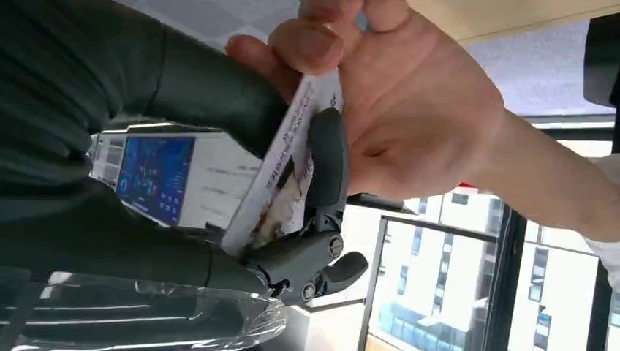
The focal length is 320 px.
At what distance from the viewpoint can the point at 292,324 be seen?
326.4cm
